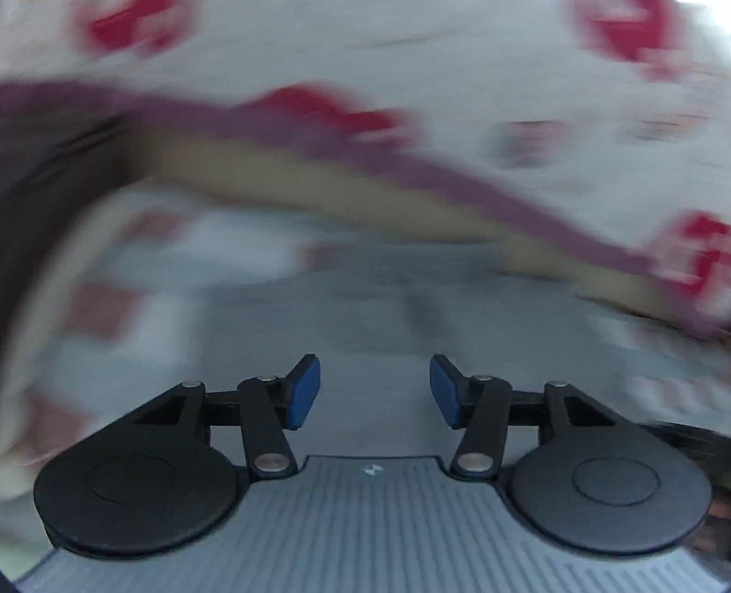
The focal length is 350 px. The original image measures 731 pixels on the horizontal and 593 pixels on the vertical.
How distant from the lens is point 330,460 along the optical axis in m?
0.063

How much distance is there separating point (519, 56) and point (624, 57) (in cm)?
16.8

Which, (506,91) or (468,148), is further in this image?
(468,148)

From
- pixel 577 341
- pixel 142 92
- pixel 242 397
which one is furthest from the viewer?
pixel 577 341

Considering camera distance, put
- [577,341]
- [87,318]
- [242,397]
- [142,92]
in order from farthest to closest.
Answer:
[577,341] → [142,92] → [87,318] → [242,397]

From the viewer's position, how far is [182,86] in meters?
0.303

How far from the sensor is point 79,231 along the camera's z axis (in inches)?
8.78

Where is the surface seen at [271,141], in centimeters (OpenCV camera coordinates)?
(-11.0, -18.0, 36.5)

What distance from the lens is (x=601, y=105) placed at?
12.57 inches

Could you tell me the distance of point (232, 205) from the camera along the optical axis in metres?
0.413

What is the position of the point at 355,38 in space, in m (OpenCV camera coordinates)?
(-0.012, -0.266, 0.286)

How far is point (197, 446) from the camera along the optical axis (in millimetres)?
62

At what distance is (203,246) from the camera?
35.5 centimetres

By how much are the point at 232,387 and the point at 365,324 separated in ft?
0.459

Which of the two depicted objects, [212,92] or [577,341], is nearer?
[212,92]

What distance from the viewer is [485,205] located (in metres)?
0.432

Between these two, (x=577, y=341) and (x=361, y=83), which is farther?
(x=577, y=341)

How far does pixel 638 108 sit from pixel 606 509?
1.711ft

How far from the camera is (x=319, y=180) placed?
41.1 cm

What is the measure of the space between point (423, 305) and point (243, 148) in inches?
11.10

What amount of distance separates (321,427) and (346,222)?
281 millimetres

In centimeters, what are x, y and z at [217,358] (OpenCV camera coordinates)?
(-12.6, 5.3, 27.5)

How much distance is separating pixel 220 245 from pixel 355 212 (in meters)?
0.179
